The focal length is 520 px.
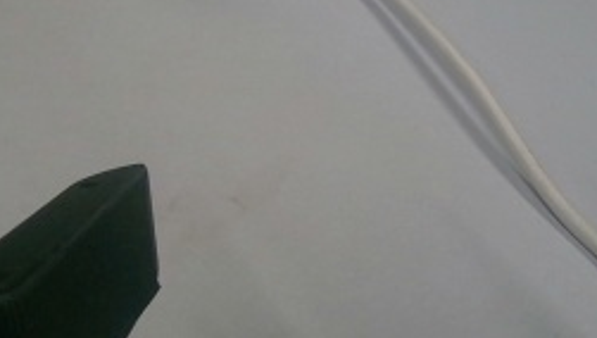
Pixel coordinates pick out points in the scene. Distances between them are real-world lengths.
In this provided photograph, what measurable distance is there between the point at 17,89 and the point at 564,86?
264mm

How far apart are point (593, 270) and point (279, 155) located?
128mm

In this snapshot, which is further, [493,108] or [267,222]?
[493,108]

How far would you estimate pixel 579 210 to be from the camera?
20.2 cm

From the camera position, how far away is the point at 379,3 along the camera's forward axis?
301 mm

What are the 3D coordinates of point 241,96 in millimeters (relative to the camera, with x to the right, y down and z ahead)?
(-26, -34, 243)

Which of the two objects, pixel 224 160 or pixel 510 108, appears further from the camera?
pixel 510 108

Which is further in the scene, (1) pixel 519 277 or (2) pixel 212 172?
(2) pixel 212 172

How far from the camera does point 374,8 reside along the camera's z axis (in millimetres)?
298

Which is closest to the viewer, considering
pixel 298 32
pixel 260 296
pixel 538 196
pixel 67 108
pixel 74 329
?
pixel 74 329

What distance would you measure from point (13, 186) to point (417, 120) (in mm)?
169

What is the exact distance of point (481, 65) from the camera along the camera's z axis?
26.5 centimetres

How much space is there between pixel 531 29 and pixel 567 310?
0.180 m

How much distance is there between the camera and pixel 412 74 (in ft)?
0.844

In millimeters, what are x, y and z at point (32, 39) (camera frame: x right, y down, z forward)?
(-135, -66, 268)

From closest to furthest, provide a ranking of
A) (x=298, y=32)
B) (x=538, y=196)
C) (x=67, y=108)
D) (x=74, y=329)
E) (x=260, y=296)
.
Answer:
(x=74, y=329)
(x=260, y=296)
(x=538, y=196)
(x=67, y=108)
(x=298, y=32)

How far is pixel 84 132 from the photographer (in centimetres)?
22.4

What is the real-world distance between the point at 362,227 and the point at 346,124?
5.6 cm

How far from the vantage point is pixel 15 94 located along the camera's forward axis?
0.240m

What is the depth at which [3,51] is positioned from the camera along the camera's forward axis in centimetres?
26.0

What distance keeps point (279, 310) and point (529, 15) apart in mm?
238

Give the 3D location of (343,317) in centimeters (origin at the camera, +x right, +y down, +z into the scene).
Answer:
(1.5, 4.9, 17.0)

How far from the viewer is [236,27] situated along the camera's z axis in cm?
28.1
